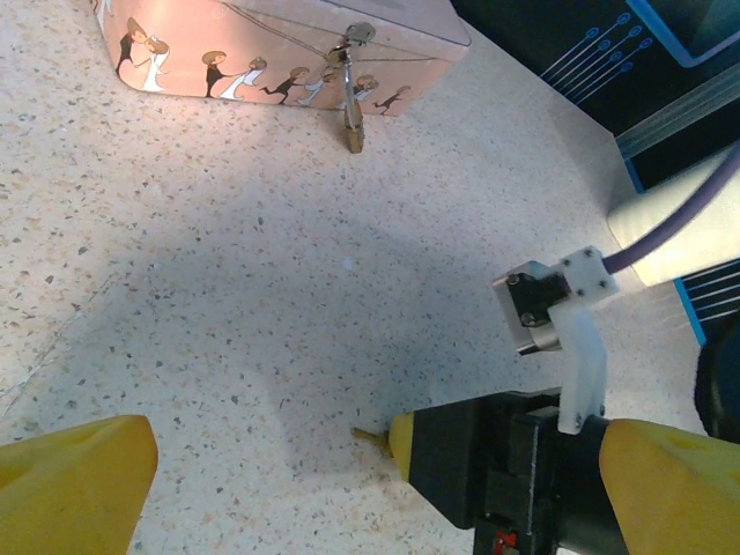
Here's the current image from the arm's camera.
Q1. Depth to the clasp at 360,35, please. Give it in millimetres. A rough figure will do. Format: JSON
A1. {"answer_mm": 275}

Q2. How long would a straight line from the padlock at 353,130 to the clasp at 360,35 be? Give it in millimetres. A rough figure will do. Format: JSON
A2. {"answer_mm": 66}

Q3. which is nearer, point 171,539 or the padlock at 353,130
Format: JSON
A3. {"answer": "point 171,539"}

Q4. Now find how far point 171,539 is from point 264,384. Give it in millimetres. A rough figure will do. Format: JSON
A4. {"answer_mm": 76}

